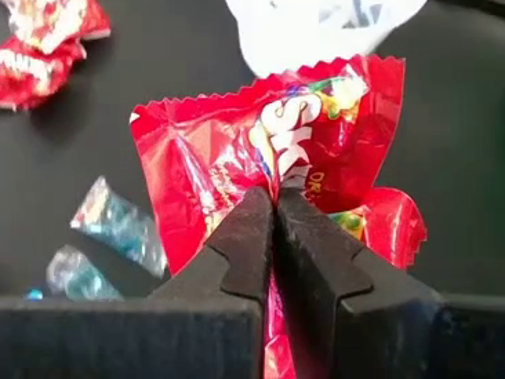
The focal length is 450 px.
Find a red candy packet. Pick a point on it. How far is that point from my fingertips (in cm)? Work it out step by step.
Where the fingertips would meet: at (274, 212), depth ≈ 11.0 cm
Red candy packet: at (300, 131), depth ≈ 10.2 cm
Ahead = object depth − fingertip depth = 10.2 − 11.0 = -0.8 cm
Right of the fingertips ≈ 0.5 cm
Down from the fingertips ≈ -2.0 cm
Total distance = √(ahead² + right² + down²) = √((-0.8)² + 0.5² + (-2.0)²) = 2.2 cm
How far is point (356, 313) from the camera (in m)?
0.06
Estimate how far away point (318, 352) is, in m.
0.07
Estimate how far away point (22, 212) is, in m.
0.30
